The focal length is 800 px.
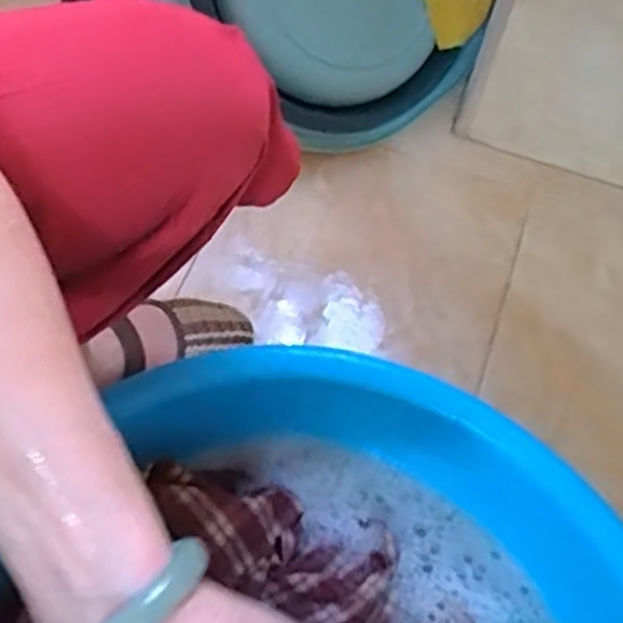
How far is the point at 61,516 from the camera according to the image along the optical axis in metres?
0.300

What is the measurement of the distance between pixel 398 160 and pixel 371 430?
14.08 inches

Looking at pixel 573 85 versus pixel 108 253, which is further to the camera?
pixel 573 85

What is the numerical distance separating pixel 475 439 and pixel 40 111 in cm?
38.4

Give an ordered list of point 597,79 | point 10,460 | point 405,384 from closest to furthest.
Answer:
point 10,460, point 405,384, point 597,79

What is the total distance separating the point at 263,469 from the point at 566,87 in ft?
1.525

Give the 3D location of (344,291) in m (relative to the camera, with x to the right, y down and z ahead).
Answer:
(0.031, -0.022, 0.805)

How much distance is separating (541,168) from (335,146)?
0.734 ft

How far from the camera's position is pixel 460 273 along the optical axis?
0.827 metres

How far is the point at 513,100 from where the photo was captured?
32.41 inches

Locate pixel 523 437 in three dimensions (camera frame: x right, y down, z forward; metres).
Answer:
(0.141, 0.080, 0.579)

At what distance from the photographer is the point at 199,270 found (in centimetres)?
79.8

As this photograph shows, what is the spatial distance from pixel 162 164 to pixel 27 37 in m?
0.081

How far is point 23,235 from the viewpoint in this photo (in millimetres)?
313

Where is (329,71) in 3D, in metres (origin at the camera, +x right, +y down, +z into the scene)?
(0.018, -0.239, 0.778)

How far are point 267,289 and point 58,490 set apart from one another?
50.8 cm

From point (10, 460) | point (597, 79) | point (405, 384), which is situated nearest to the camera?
point (10, 460)

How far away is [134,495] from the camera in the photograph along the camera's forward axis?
1.022ft

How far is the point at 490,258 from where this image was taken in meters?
0.835

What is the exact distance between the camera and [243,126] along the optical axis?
0.359m

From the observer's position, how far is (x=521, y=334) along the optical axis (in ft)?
2.633

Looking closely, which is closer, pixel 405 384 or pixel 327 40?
pixel 405 384
